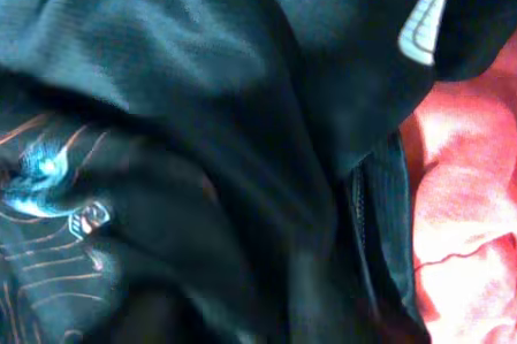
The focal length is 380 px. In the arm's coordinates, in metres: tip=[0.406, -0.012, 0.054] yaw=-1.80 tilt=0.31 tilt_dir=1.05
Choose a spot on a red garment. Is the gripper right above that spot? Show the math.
Red garment: at (507, 130)
Going straight down, the gripper lands at: (270, 197)
Offset right in the picture ≈ 0.071 m
Offset up in the picture ≈ 0.028 m
Picture right, in the arm's axes = (cos(yaw), sin(yaw)) = (cos(-1.80), sin(-1.80)) = (-0.227, -0.974)
Picture up, in the arm's axes = (-sin(yaw), cos(yaw)) = (0.974, -0.227)
Move = offset right · picture right + offset up · picture up = 0.071 · (-0.227, -0.974) + 0.028 · (0.974, -0.227) = (0.011, -0.076) m
Target = tip + move = (0.406, -0.012) + (0.011, -0.076) = (0.417, -0.088) m
Distance to move = √(0.011² + (-0.076)²) = 0.077 m
Lined up (within 0.02 m)? 0.077 ≥ 0.02, so no
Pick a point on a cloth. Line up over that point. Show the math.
Cloth: at (136, 108)
Going straight down, the gripper lands at: (270, 197)
Offset right in the picture ≈ -0.058 m
Offset up in the picture ≈ 0.024 m
Picture right, in the arm's axes = (cos(yaw), sin(yaw)) = (cos(-1.80), sin(-1.80)) = (-0.227, -0.974)
Picture up, in the arm's axes = (-sin(yaw), cos(yaw)) = (0.974, -0.227)
Move = offset right · picture right + offset up · picture up = -0.058 · (-0.227, -0.974) + 0.024 · (0.974, -0.227) = (0.037, 0.051) m
Target = tip + move = (0.406, -0.012) + (0.037, 0.051) = (0.443, 0.039) m
Distance to move = √(0.037² + 0.051²) = 0.063 m
Already lined up (within 0.02 m)? 0.063 ≥ 0.02, so no
